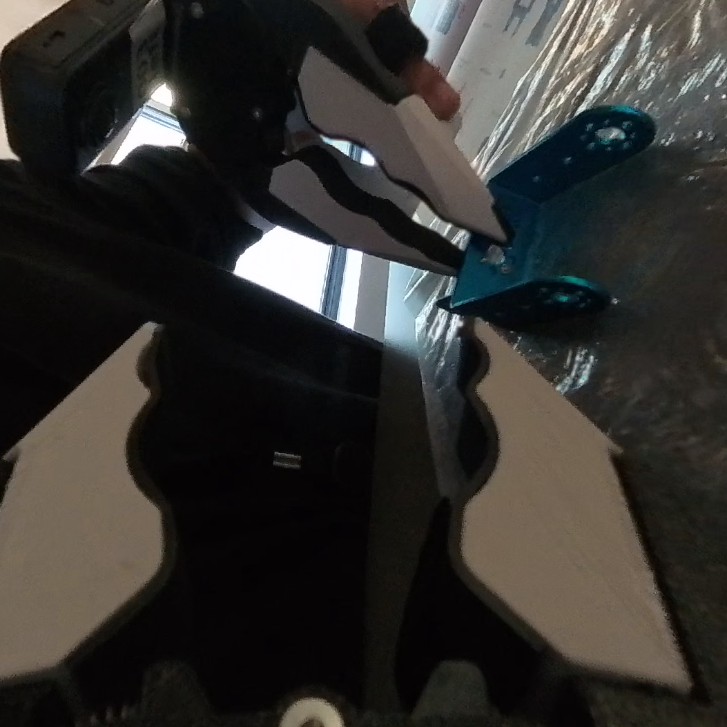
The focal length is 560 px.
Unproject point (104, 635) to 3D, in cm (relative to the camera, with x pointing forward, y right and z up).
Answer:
(6.0, -3.0, -3.2)

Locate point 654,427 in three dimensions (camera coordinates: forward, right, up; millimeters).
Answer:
(145, 71, -17)

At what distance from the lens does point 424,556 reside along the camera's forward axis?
0.225 metres

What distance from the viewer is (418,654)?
0.670 feet

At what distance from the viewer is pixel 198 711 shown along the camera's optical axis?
5.4cm

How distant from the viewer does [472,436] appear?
10.4cm

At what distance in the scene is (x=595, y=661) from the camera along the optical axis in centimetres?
6.3

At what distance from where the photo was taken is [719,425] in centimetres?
12.9

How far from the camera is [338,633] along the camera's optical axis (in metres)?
0.253

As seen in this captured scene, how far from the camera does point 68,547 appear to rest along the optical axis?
0.230 feet

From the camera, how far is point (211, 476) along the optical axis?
0.922 ft

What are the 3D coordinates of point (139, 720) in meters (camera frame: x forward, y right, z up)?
(0.050, -0.022, -0.034)
